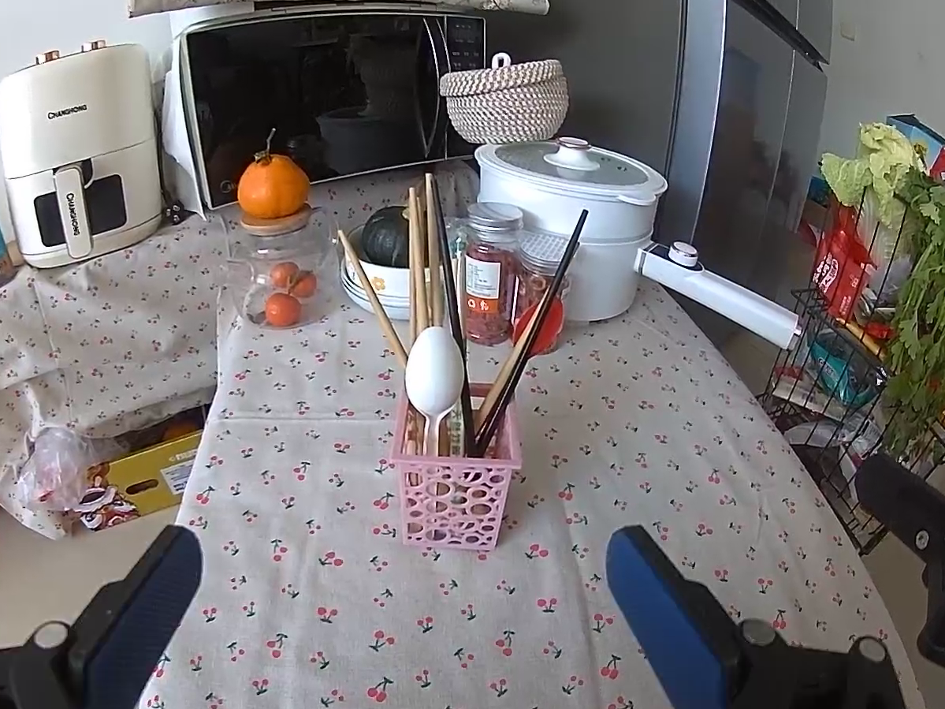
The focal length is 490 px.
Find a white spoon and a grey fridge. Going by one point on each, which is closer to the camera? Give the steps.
White spoon: pixel (433, 365), depth ≈ 27.4 cm
Grey fridge: pixel (688, 27), depth ≈ 45.4 cm
Compare the depths: 27.4 < 45.4
Closer: white spoon
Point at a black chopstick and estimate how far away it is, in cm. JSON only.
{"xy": [486, 440], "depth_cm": 31.9}
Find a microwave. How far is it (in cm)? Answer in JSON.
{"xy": [342, 80], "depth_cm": 55.0}
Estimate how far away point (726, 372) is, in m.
0.487
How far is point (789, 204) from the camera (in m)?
0.873
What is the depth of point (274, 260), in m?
0.522
